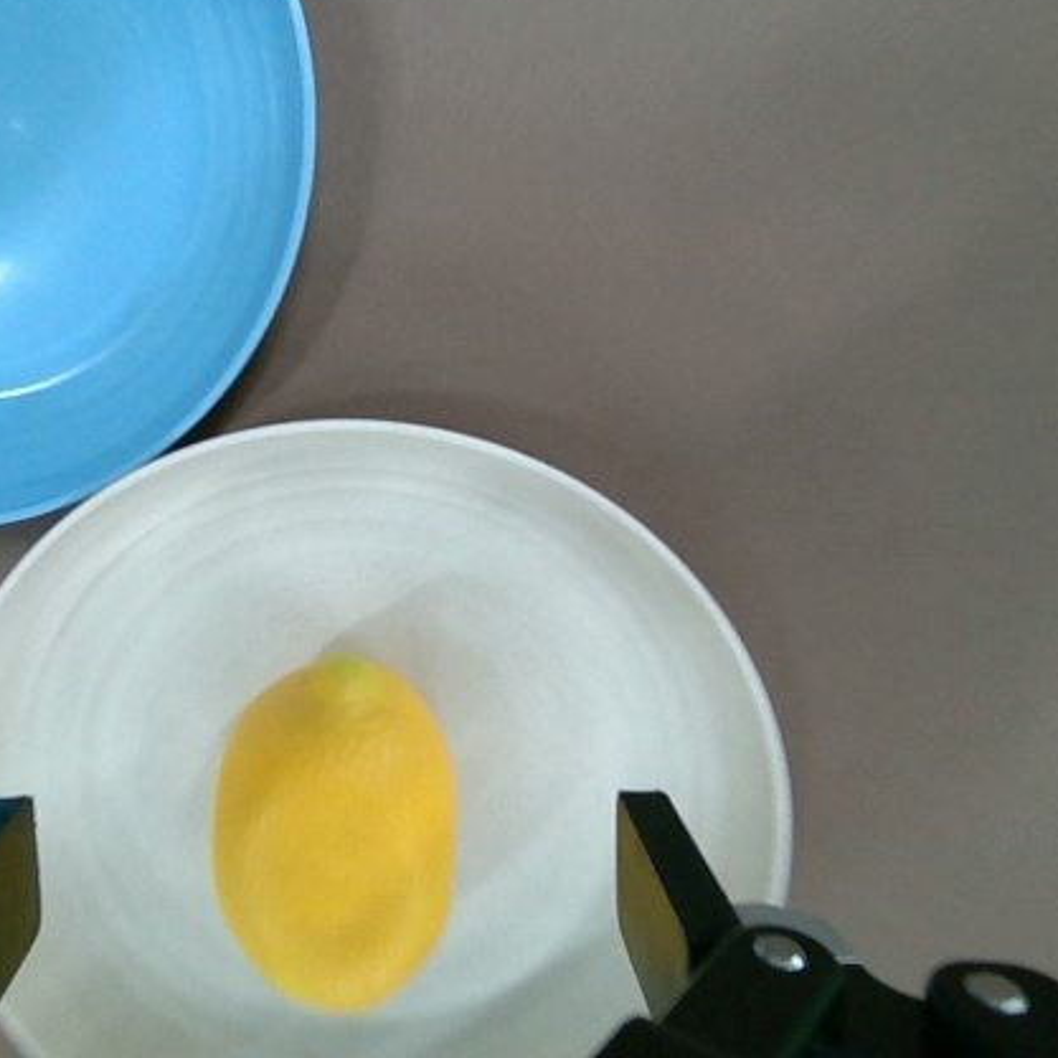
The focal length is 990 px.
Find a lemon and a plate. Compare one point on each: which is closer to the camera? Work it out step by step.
Lemon: pixel (338, 833), depth: about 22.1 cm
Plate: pixel (589, 605), depth: about 26.2 cm
Depths: 22.1 < 26.2
Closer to the camera: lemon
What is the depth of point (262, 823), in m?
0.223
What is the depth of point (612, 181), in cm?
25.7
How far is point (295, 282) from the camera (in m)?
0.263
